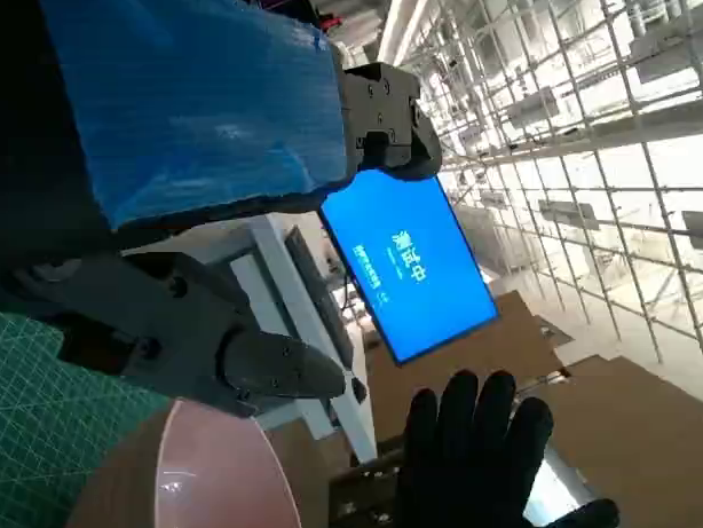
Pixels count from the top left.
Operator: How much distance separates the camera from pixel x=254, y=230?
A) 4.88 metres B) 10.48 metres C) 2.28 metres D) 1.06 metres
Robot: D) 1.06 metres
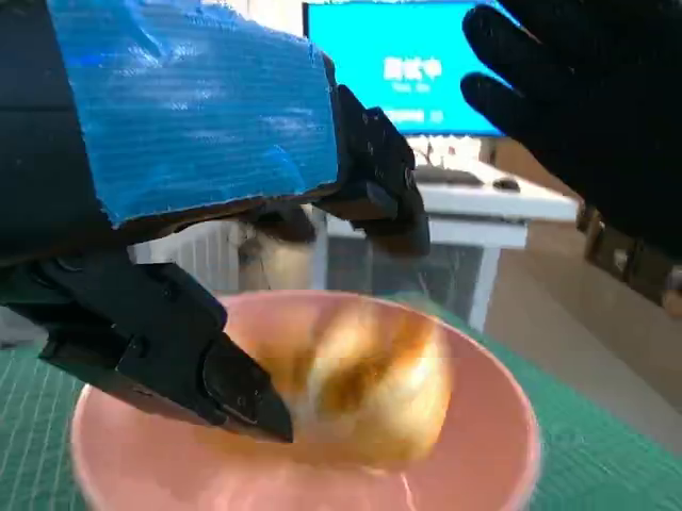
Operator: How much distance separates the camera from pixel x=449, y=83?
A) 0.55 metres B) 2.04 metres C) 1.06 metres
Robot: C) 1.06 metres
